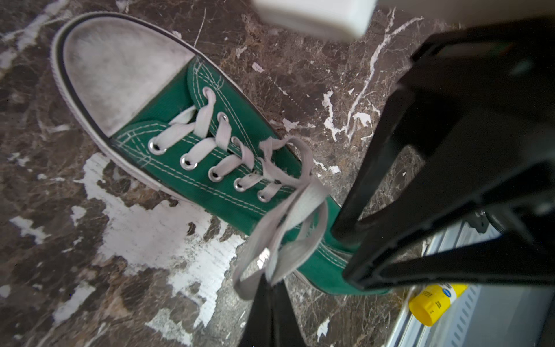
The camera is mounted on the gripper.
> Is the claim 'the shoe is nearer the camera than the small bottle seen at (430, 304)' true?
Yes.
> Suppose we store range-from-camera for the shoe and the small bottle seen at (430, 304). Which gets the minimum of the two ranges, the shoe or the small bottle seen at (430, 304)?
The shoe.
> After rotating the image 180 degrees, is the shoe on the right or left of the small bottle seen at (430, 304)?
Right.
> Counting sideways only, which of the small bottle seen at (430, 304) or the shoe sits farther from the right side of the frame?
The shoe.
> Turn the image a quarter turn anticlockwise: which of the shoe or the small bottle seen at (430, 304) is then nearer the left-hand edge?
The shoe.
